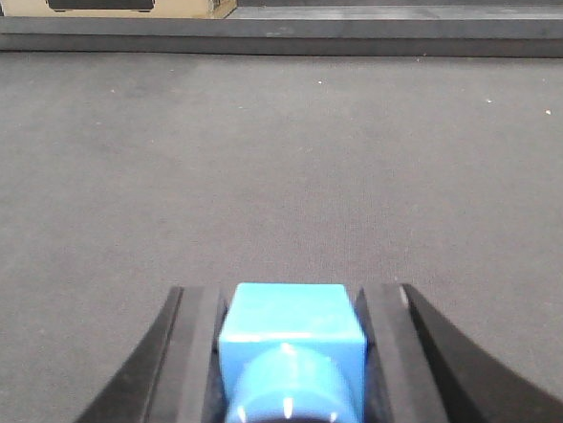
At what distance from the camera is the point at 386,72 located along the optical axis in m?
0.914

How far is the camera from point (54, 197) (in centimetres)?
67.5

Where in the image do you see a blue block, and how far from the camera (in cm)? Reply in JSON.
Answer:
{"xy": [290, 322], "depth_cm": 10.3}

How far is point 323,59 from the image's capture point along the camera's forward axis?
0.964 meters

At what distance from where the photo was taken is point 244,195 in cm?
65.8

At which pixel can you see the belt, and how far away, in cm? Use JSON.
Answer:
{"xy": [318, 150], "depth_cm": 73.2}

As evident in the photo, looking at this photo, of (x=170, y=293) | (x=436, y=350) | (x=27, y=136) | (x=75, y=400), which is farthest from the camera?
(x=27, y=136)

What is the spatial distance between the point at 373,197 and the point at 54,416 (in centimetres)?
43.5

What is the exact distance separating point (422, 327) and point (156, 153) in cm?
69.5

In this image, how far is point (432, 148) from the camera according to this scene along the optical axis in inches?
28.31

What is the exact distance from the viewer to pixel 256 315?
105 millimetres

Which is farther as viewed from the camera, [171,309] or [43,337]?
[43,337]

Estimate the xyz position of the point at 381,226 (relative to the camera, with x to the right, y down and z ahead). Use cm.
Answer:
(12.7, 1.9, 60.0)

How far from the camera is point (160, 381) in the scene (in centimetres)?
8.6

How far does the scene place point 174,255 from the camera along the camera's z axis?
0.581m

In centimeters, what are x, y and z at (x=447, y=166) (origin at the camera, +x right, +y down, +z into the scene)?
(24.2, -6.6, 68.7)

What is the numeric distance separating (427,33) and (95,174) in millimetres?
662

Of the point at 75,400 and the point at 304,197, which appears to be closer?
the point at 75,400

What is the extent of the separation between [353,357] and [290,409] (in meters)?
0.020
